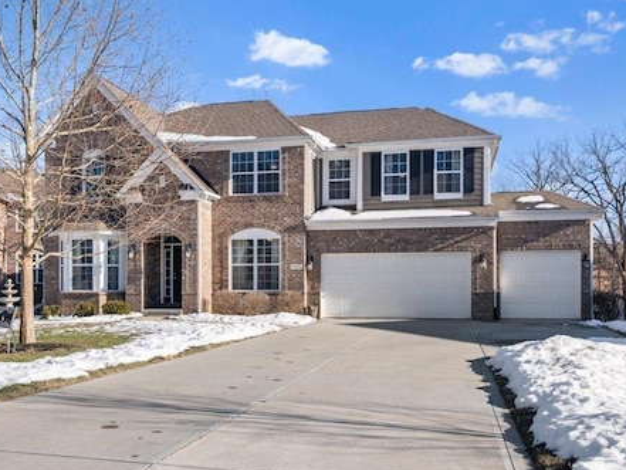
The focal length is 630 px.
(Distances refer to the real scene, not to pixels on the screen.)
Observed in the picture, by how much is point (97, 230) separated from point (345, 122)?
11004mm

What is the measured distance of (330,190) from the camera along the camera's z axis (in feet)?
81.8

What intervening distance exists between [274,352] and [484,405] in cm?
577

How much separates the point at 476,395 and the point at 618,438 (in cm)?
325

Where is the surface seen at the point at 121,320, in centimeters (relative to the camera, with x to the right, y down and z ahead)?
(-626, 278, 2041)

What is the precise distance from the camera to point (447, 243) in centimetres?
2197

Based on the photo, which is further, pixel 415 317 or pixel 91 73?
pixel 415 317

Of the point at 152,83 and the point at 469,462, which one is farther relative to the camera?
the point at 152,83

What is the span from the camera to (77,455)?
566 cm

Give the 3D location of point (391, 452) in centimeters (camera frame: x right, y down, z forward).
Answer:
(73, 203, 589)

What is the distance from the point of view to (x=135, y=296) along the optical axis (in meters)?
22.5

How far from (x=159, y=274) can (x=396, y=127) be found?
1089 centimetres

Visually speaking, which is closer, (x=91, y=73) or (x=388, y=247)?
(x=91, y=73)

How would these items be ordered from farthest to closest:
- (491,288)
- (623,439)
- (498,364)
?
(491,288), (498,364), (623,439)

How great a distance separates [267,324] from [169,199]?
6.44 metres

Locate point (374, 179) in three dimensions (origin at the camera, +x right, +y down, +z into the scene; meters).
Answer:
(2.35, -2.13, 24.25)

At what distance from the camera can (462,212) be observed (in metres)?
22.4

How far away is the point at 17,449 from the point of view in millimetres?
5806

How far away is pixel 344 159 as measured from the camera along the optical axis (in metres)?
24.9

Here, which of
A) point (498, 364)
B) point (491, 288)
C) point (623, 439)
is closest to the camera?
point (623, 439)

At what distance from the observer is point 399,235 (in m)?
22.4

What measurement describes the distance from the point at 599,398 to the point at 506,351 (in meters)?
4.56

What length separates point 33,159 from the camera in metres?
12.2
